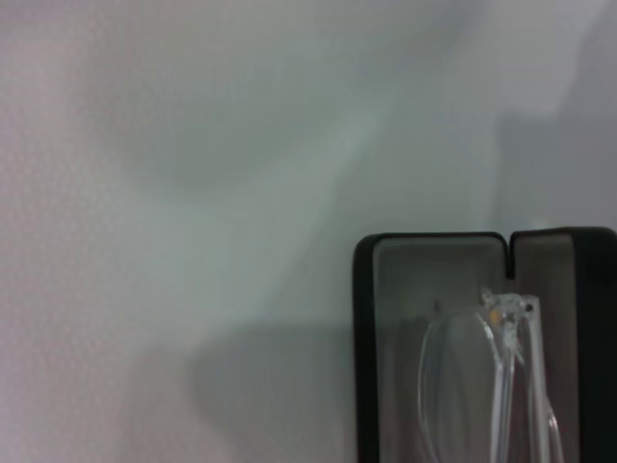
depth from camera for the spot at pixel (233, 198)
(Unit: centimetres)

About 21.9 centimetres

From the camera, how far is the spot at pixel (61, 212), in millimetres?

About 196 millimetres

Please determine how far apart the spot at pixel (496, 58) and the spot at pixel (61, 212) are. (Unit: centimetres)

About 19.6 centimetres

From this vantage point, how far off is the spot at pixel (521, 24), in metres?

About 0.275 metres

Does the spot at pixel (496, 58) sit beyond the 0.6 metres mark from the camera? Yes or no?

No

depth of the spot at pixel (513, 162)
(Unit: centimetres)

About 27.1 centimetres

